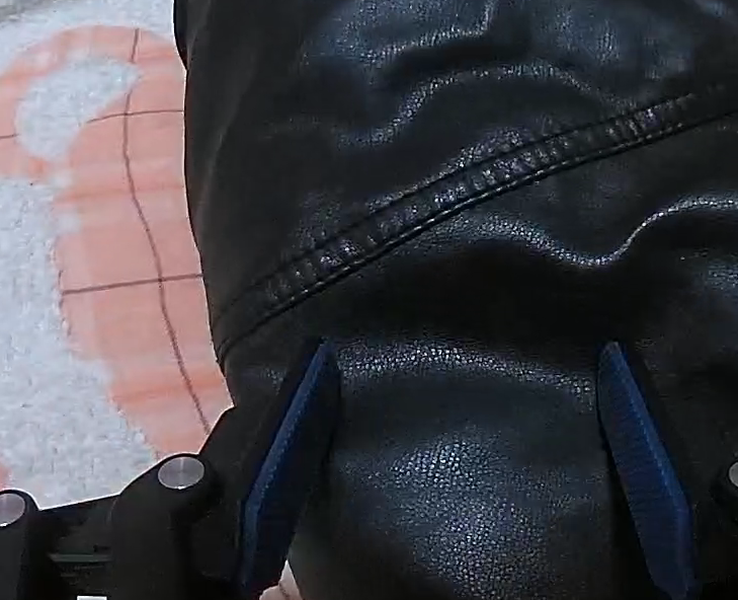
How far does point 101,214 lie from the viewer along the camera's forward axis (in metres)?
0.213

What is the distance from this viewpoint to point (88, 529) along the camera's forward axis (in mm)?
79

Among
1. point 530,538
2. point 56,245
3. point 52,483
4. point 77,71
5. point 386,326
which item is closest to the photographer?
point 530,538

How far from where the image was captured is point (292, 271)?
0.126 meters

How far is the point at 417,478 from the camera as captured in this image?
4.25 inches

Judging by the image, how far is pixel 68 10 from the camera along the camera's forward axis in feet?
0.850

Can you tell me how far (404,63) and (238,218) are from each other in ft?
0.173

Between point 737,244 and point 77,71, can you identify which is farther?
point 77,71

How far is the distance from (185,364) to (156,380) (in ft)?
0.036

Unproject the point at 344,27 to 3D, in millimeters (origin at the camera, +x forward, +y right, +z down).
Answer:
(144, -7, -66)

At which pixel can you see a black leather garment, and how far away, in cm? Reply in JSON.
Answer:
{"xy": [568, 168], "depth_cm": 12.5}

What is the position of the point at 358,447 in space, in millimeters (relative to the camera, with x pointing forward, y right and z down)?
(113, -2, 27)

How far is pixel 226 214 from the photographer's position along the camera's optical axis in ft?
0.471

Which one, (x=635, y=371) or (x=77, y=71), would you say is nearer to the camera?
(x=635, y=371)

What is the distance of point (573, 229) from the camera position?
121mm

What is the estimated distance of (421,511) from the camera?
105mm

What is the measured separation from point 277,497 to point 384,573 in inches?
1.21

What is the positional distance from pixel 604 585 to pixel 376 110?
10.8cm
